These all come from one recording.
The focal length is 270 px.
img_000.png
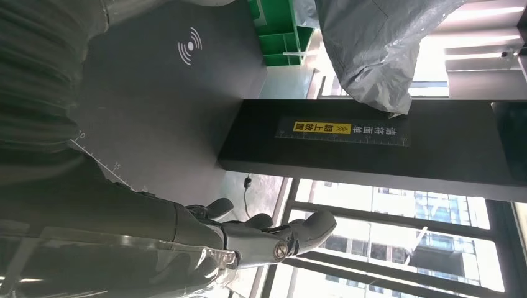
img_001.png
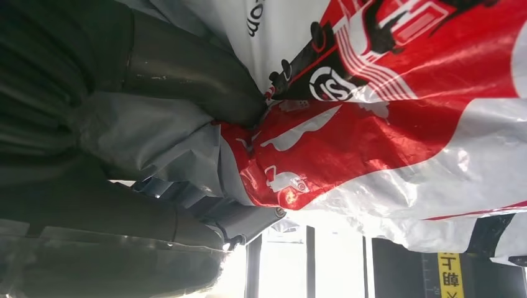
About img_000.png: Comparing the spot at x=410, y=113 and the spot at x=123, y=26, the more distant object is the spot at x=410, y=113.
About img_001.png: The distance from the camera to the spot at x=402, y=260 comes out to 30 centimeters.
